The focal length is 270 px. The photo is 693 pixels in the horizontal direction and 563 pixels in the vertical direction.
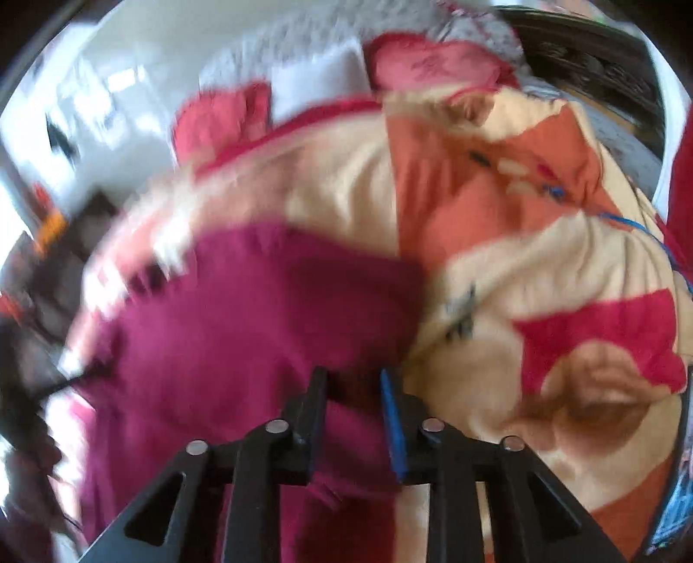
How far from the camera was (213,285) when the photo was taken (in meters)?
0.171

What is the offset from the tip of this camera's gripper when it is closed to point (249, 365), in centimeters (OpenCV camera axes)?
(-5.3, -0.6, 0.3)

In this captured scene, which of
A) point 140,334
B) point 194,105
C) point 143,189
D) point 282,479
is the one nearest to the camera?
point 282,479

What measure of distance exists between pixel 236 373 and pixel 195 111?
3.024 ft

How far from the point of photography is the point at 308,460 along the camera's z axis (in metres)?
0.066

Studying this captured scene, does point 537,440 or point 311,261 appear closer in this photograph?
point 537,440

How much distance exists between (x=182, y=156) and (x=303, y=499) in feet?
3.138

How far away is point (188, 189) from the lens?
1.054ft

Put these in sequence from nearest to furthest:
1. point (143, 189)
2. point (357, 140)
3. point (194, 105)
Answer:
point (357, 140) < point (194, 105) < point (143, 189)

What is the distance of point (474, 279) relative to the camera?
0.138 metres

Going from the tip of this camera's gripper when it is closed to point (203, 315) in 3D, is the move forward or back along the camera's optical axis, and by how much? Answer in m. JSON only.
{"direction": "forward", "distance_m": 0.032}

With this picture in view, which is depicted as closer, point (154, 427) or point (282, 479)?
point (282, 479)

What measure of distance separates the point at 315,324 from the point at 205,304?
9.2cm

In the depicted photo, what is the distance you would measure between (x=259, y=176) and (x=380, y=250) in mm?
149

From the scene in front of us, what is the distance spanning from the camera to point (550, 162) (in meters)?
0.224

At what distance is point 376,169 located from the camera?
19.9cm

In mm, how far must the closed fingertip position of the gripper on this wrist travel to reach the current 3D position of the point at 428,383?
42

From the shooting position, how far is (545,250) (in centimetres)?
12.6

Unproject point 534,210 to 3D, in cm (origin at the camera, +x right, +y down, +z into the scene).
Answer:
(13.9, -7.2, 15.5)

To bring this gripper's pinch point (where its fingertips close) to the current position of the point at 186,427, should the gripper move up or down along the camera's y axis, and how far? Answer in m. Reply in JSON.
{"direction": "down", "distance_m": 0.040}

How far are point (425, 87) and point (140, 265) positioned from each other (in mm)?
704

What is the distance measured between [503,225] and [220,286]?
0.194 metres

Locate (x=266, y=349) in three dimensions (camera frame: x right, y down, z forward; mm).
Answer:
(-41, 22, 130)

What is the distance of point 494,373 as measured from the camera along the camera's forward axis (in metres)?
0.122

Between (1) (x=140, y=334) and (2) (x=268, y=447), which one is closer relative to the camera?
(2) (x=268, y=447)

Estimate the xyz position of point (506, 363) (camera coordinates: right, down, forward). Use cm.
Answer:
(8.4, 3.0, 12.2)

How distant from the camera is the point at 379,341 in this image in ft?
0.391
